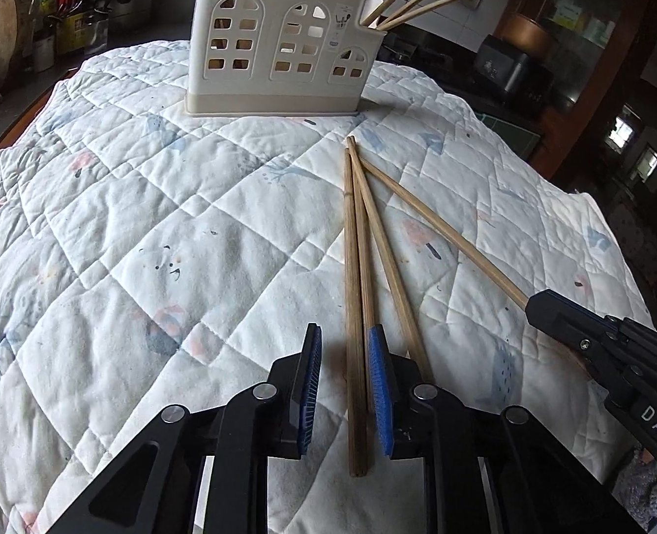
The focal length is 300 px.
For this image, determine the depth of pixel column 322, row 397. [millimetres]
124 millimeters
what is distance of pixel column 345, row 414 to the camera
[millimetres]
121 millimeters
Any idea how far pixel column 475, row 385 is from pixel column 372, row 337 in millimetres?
74 millimeters
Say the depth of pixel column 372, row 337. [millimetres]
116 millimeters
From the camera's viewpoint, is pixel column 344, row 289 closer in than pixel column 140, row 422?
nope
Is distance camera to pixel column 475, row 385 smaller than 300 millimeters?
yep
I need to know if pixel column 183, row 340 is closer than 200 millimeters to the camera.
yep
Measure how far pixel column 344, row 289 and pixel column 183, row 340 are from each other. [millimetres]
86 millimeters
